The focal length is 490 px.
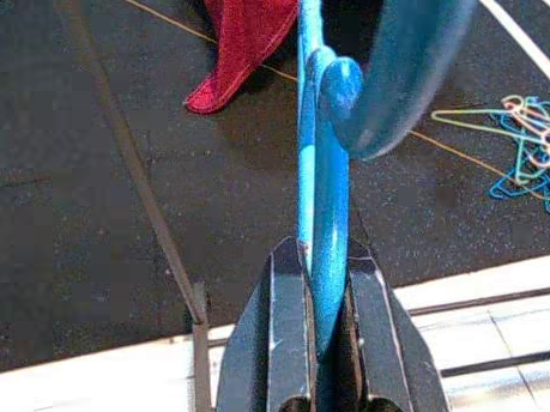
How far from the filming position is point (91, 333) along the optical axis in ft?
3.006

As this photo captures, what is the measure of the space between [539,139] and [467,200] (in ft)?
0.929

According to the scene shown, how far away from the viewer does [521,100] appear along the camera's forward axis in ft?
4.087

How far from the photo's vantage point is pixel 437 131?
3.887ft

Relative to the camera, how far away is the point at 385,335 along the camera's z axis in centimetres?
7.5

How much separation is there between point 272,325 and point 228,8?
3.618 ft

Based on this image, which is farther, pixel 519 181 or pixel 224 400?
pixel 519 181

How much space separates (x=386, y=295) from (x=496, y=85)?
1.366m

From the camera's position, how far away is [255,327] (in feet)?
0.252

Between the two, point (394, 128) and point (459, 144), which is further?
point (459, 144)

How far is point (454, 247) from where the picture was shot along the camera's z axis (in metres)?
1.004

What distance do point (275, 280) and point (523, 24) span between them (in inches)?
64.58

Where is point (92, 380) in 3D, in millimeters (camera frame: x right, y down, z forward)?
(-324, 310, 890)

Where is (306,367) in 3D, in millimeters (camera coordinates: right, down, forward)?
(4, 22, 69)

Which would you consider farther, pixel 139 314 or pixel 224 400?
pixel 139 314

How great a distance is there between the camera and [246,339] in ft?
0.249

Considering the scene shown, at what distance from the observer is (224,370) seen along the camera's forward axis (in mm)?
75
